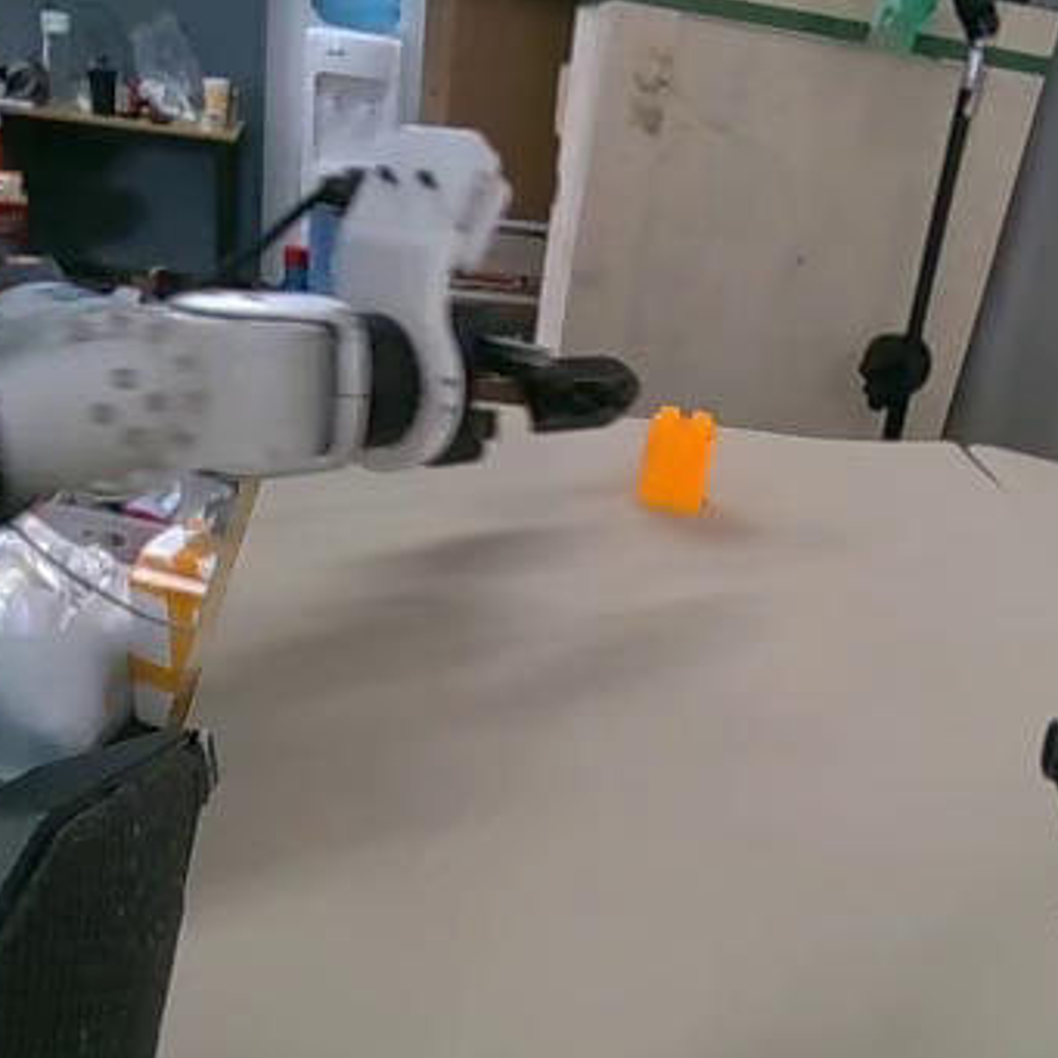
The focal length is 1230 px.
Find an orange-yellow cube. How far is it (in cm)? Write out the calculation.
Location: (677, 442)
Edges: (670, 511), (683, 419)
Apparent size = √((683 - 670)² + (511 - 419)²) = 93 px
Physical size ≈ 4.3 cm
Depth = focal length · physical size / apparent size = 1230 · 4.3 / 93 = 56.9 cm
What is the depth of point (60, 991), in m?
0.073
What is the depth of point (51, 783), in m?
0.085
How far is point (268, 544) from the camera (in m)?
0.472
